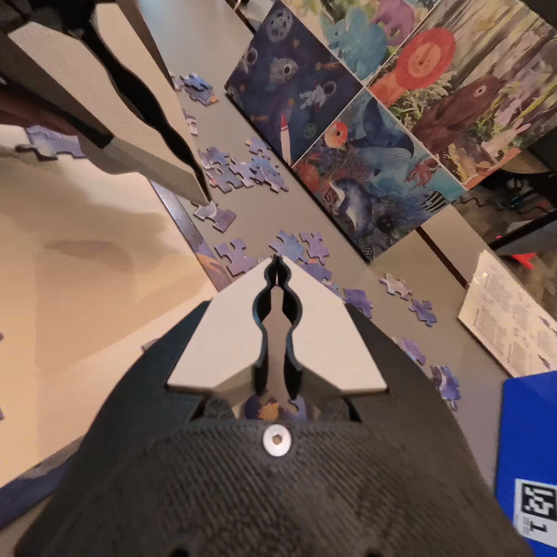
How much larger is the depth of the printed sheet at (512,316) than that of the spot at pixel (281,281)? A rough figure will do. My estimate is 223mm.
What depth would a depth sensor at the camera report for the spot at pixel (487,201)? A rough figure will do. Roughly 2721mm.
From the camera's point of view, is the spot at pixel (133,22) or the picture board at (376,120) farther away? The picture board at (376,120) is the more distant one.
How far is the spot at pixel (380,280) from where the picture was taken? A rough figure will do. Its depth is about 271mm.
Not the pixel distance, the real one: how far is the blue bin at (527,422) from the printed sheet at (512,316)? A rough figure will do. Approximately 189mm.
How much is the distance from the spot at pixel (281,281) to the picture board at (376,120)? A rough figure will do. Best guess: 231mm.
